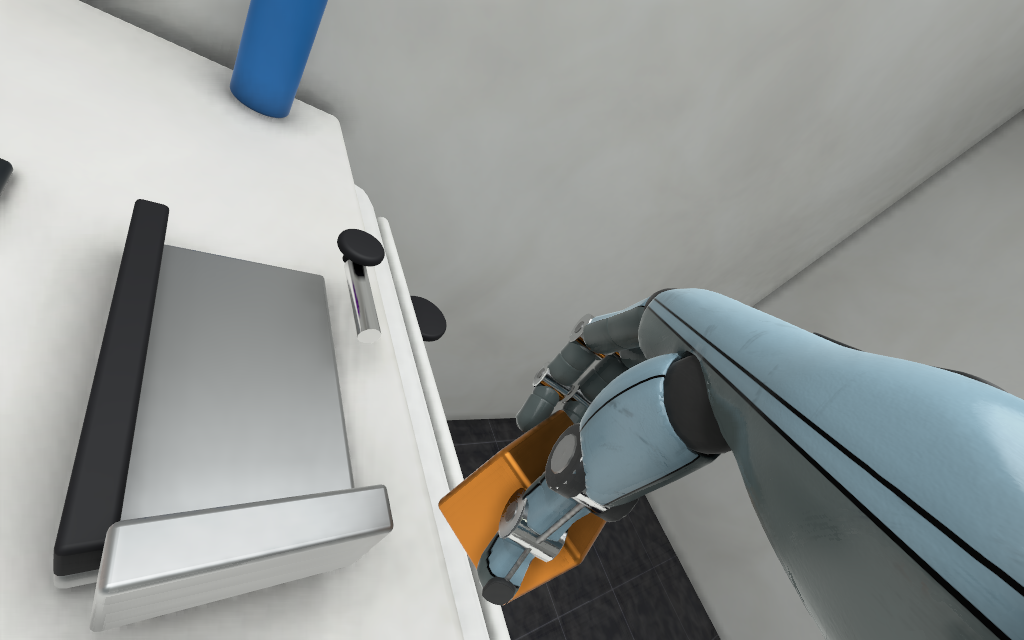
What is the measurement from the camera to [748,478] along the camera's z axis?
0.071m

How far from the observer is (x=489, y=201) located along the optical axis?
0.807m

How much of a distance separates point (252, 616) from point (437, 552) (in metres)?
0.103

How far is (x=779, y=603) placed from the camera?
1539 mm

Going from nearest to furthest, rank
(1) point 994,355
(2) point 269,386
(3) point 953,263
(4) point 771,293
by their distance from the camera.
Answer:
(2) point 269,386
(1) point 994,355
(3) point 953,263
(4) point 771,293

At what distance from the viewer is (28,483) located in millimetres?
178

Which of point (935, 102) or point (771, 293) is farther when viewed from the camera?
point (771, 293)

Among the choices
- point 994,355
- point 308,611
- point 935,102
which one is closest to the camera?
point 308,611

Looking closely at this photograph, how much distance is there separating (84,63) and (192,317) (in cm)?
29.3

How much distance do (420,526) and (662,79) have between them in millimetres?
797

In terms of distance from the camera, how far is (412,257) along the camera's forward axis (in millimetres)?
850

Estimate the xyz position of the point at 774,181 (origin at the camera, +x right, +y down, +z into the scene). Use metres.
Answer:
(0.696, -0.367, 1.093)

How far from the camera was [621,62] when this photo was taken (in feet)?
2.226

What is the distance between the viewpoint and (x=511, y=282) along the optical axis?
103.2 centimetres

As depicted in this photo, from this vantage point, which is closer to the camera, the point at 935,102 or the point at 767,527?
the point at 767,527

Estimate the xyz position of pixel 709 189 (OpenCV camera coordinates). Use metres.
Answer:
(0.490, -0.324, 1.022)

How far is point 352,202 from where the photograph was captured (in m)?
0.456

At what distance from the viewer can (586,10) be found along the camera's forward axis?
23.50 inches

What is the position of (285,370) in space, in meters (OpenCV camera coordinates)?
(-0.146, 0.033, 0.266)

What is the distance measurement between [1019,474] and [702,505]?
6.751 feet

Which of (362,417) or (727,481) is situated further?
(727,481)

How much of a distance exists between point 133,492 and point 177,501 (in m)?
0.017

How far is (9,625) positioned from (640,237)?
1111mm
